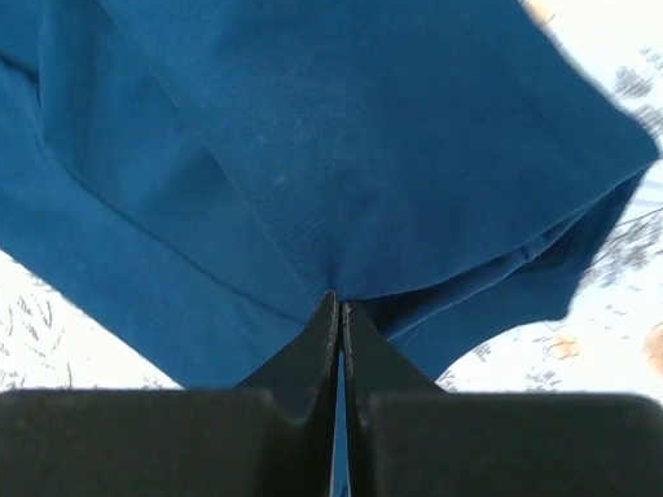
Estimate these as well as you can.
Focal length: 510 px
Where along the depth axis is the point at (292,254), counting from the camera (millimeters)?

~162 millimeters

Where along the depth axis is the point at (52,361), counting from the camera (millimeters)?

~319 millimeters

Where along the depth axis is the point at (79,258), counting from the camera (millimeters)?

~275 millimeters

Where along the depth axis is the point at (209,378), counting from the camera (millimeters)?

~280 millimeters

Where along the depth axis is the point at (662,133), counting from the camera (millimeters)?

~185 millimeters

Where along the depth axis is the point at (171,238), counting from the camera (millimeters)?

~254 millimeters

